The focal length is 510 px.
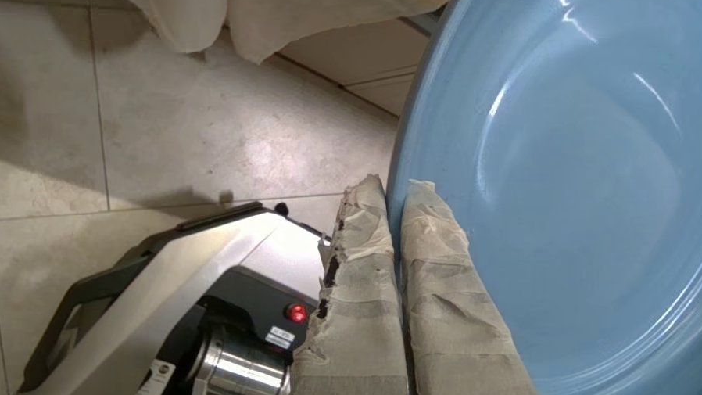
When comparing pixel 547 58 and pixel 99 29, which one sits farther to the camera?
pixel 99 29

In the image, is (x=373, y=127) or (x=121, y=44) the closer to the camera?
(x=121, y=44)

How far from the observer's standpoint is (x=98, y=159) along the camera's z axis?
2.771 ft

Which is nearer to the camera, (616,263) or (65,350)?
(616,263)

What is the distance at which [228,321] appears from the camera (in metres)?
0.74

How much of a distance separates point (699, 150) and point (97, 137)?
0.86m

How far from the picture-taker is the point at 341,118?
40.16 inches

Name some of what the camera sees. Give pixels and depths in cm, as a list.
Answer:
- plate (630, 175): 17.8 cm

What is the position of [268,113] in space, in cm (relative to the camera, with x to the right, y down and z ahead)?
(-15.3, -15.4, 95.7)

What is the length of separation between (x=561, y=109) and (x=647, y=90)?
0.04 meters

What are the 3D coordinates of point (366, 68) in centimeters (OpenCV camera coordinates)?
(2.4, -20.1, 80.9)

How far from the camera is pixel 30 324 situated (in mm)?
821

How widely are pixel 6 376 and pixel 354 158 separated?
723mm

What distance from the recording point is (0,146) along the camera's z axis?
0.78 metres

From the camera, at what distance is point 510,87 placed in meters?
0.15

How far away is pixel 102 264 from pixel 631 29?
882mm

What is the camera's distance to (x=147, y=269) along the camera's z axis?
673 mm

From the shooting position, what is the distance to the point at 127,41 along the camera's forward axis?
33.25 inches
